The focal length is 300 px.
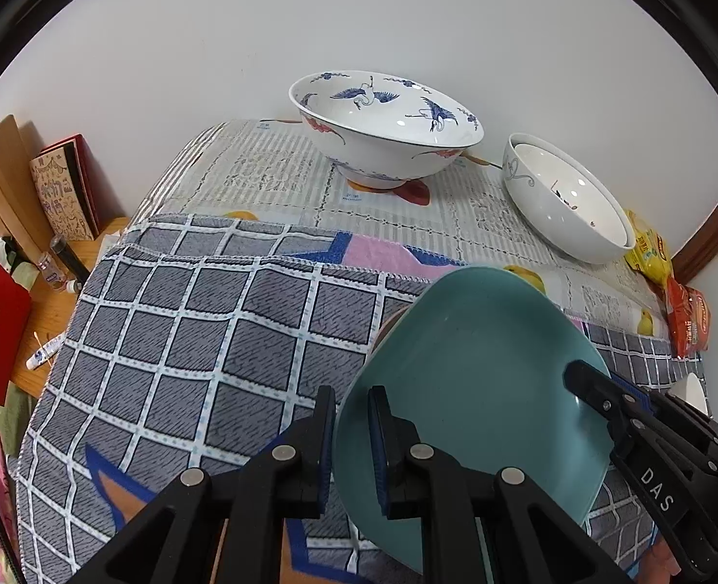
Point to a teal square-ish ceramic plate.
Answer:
(471, 371)

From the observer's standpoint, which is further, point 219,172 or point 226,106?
point 226,106

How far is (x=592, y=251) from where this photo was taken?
0.234m

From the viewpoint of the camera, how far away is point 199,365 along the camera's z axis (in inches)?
5.67

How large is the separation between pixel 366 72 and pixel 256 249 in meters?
0.249

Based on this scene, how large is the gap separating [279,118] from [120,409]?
0.363 metres

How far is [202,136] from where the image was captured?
0.989 ft

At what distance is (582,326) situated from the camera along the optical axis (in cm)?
22.4

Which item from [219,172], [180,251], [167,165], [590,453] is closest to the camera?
[590,453]

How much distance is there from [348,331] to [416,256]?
8.0cm

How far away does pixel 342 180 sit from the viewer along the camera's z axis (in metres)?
0.277

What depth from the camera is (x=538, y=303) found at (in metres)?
0.140

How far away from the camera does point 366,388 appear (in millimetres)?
118

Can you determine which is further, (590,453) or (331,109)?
(331,109)

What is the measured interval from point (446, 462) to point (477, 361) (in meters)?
0.083

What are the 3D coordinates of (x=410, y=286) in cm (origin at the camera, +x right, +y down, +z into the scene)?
(3.5, -0.4, 19.9)

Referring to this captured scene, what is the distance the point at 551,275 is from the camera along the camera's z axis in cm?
24.7

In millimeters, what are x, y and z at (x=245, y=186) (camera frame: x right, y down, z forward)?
(-103, -99, 251)
